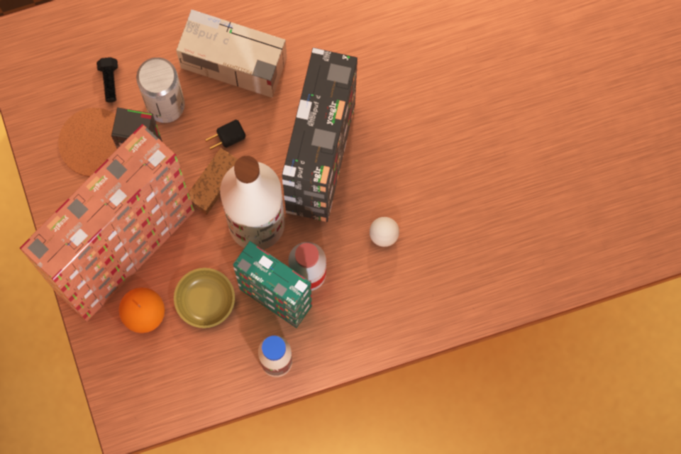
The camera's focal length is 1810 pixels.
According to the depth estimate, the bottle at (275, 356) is 2.28 m from the camera.
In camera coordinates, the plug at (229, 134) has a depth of 2.44 m.
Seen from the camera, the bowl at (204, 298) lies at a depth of 2.41 m.
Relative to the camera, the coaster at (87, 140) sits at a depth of 2.45 m.
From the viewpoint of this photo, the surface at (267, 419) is 3.24 m away.
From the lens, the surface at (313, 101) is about 2.25 m away.
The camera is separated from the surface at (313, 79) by 2.26 m.
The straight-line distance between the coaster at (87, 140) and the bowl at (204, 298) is 0.27 m.
